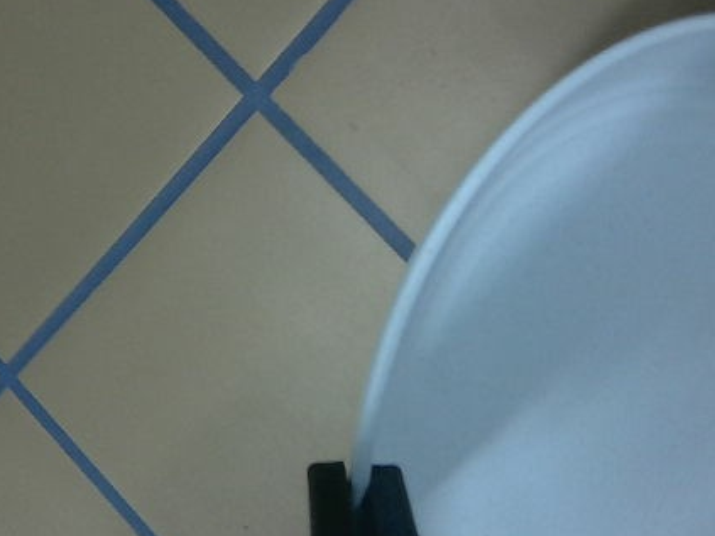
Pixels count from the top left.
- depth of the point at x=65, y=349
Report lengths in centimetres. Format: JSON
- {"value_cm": 45.4}
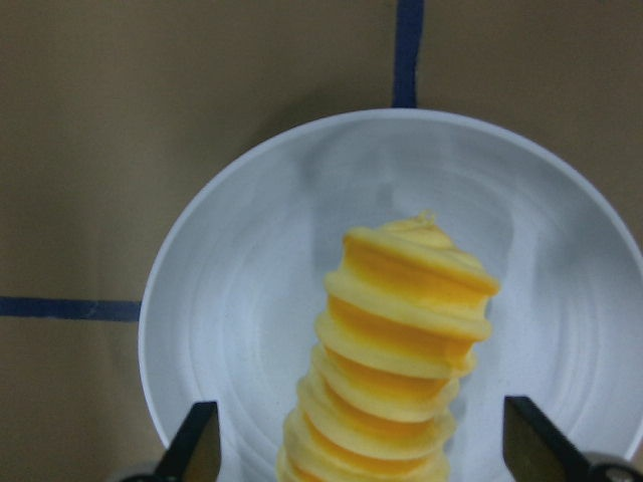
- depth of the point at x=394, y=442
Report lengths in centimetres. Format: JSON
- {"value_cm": 16.4}
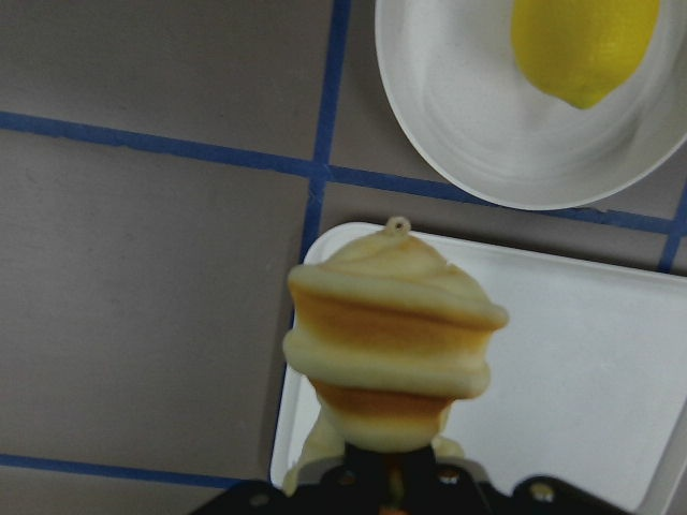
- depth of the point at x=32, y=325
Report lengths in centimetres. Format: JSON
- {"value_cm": 32.8}
